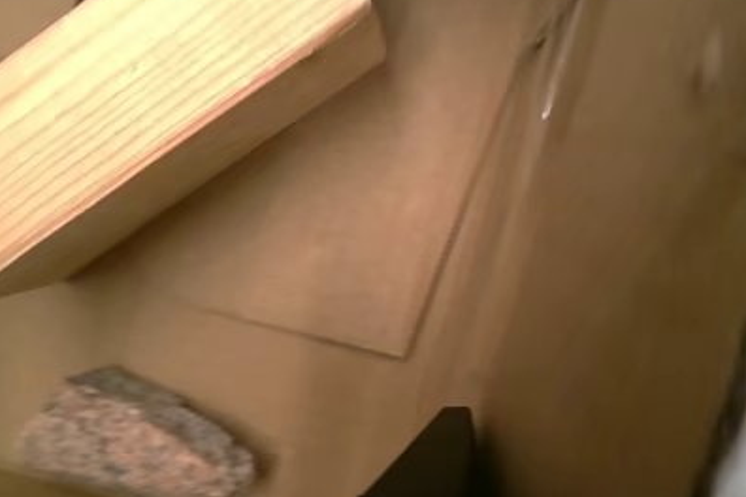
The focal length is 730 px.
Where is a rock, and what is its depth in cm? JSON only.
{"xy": [117, 433], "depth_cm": 20.7}
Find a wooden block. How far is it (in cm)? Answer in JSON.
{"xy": [242, 21], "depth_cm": 16.0}
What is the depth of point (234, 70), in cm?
16.1
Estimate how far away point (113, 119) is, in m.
0.16
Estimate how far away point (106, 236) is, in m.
0.19
